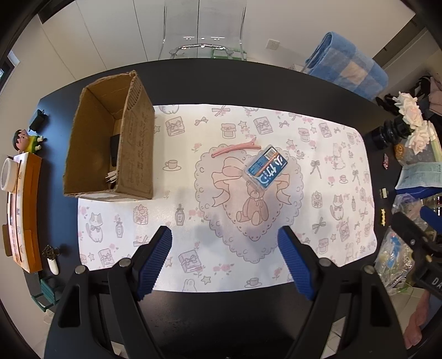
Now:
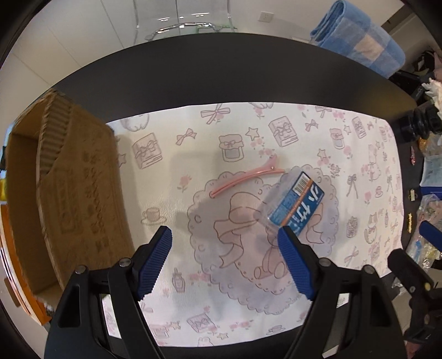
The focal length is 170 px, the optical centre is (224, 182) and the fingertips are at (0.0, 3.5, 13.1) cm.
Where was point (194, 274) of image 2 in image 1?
[193, 210]
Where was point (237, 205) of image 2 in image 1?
[228, 165]
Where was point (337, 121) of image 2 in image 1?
[305, 123]
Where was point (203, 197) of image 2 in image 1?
[207, 157]
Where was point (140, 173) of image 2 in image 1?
[168, 138]
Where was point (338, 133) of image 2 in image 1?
[305, 131]
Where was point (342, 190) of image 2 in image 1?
[306, 169]
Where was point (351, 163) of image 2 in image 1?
[315, 152]
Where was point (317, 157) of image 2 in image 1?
[286, 144]
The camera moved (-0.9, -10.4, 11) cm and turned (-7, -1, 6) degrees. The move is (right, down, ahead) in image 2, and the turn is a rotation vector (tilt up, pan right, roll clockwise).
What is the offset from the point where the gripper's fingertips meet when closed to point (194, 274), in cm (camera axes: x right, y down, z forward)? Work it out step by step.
In image 1: (193, 210)
Lens distortion: too large to triangulate
Estimated depth ≈ 20.0 cm
Right of the camera ≈ -4.0 cm
Down from the camera ≈ 12.1 cm
From the fingertips = (right, down, depth) − fingertips = (-4.0, 12.1, 20.0) − (0.0, 3.5, 13.1) = (-4.0, 8.6, 6.9) cm
Between the fingers? no
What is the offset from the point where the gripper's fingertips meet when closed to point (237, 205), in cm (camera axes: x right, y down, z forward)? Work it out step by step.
In image 1: (228, 165)
Lens distortion: small
Without the rotation = (228, 165) rotated by (7, 1, -6) degrees = (228, 143)
Disparity in y = 143 − 205 = -62 px
Pixels from centre = 143 − 182 = -39 px
Depth = (focal length × move down − pixels from centre × move ahead) ÷ disparity = (170 × (-10.4) − (-39) × 11) ÷ (-62) = (-1768 − (-429)) ÷ (-62) = -1339 ÷ (-62) = 21.6 cm
Right of the camera = (x − centre x) × depth ÷ focal length = (237 − 224) × 21.6 ÷ 170 = 1.7 cm
Down from the camera = (y − centre y) × depth ÷ focal length = (205 − 182) × 21.6 ÷ 170 = 2.9 cm
From the fingertips = (right, down, depth) − fingertips = (1.7, 2.9, 21.6) − (0.0, 3.5, 13.1) = (1.7, -0.6, 8.5) cm
Between the fingers? no
